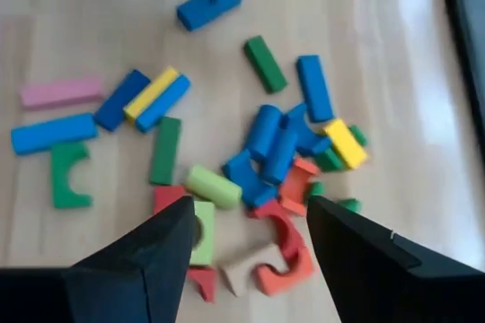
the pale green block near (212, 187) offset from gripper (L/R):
25 millimeters left.
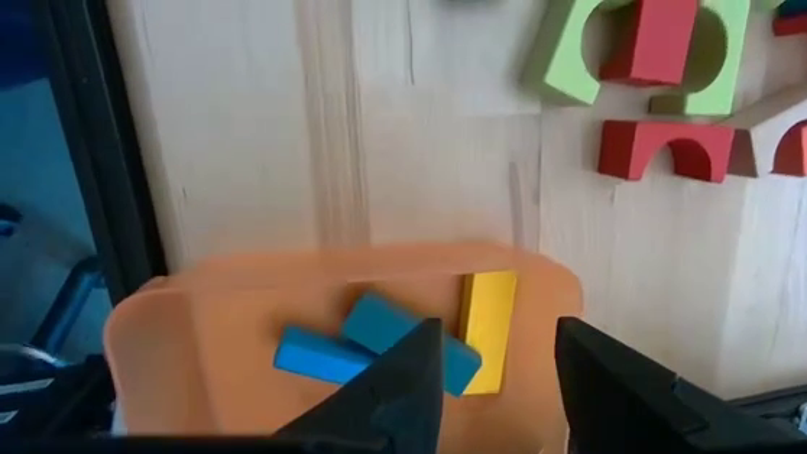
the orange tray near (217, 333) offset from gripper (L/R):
135 millimeters left.
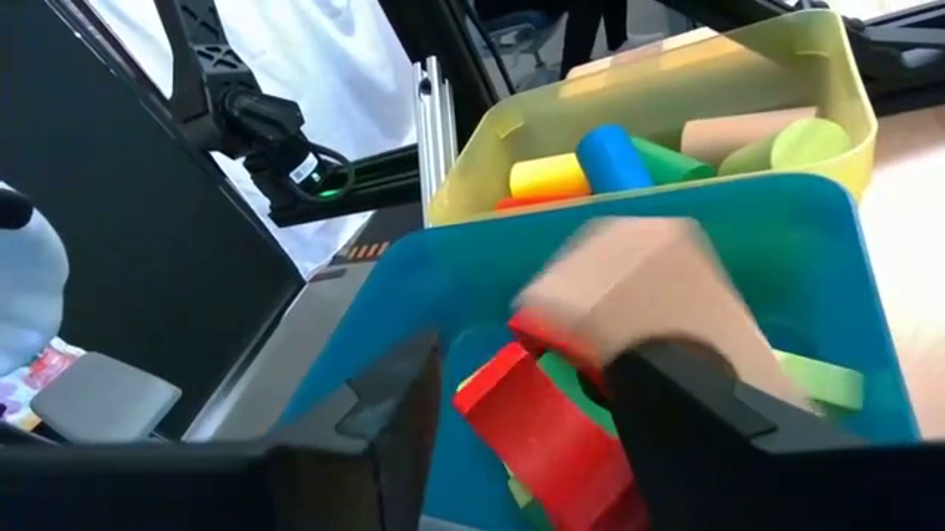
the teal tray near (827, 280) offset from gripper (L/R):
107 millimeters right.
